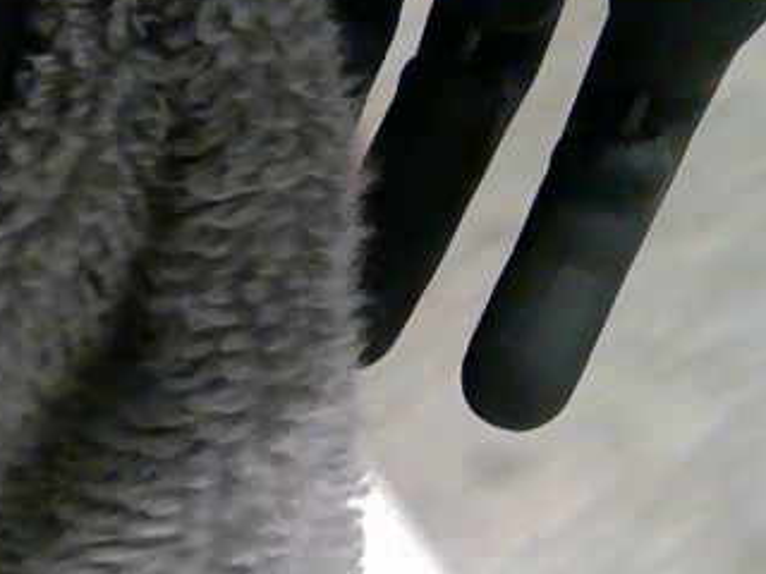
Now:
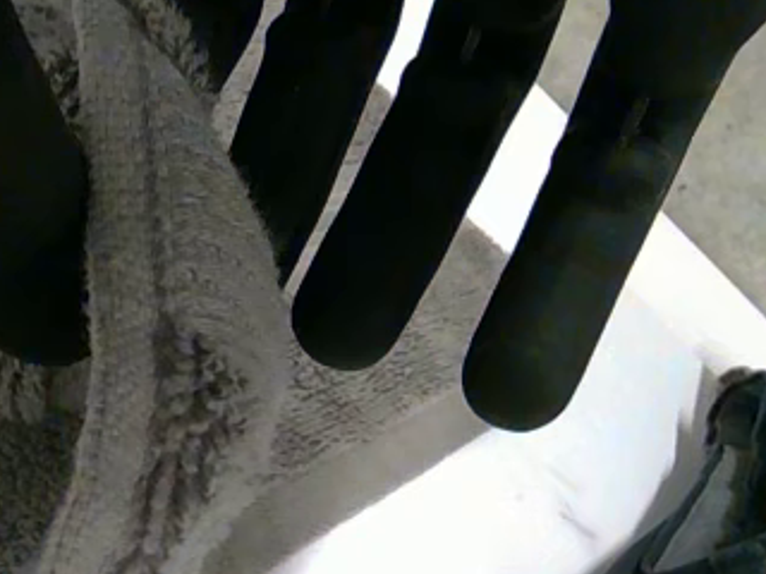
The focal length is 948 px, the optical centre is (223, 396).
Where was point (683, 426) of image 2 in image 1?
out of view
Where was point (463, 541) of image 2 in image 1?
out of view
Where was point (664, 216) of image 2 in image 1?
out of view
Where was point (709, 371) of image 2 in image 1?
out of view
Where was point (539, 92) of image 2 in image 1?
out of view
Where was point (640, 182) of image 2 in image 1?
on the gripper
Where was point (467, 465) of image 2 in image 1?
out of view
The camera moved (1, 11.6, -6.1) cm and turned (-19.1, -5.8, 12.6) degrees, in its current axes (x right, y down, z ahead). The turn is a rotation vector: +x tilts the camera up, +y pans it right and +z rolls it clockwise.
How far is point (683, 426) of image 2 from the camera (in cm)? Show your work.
Match in image 1: out of view, so can't triangulate
Depth by eye: about 40.5 cm
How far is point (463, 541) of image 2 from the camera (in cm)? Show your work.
Match in image 1: out of view, so can't triangulate
Depth by eye: about 26.5 cm
